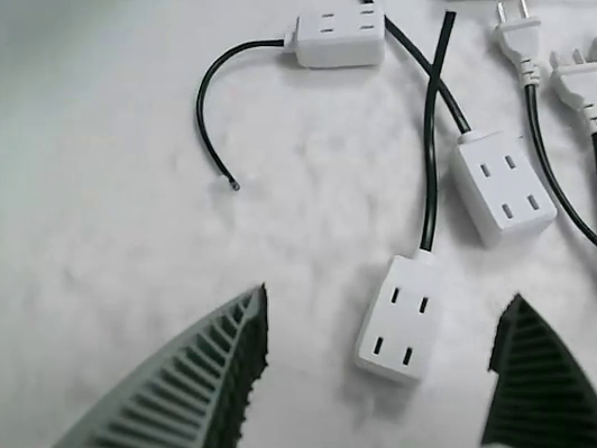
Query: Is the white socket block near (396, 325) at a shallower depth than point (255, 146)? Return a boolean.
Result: True
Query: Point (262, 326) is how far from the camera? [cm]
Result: 12.3 centimeters.
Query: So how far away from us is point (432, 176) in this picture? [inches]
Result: 8.7 inches.
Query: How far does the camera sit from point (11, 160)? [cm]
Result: 25.2 centimeters.
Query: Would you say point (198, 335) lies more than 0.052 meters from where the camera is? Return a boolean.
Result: True
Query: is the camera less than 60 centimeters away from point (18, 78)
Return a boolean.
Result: True
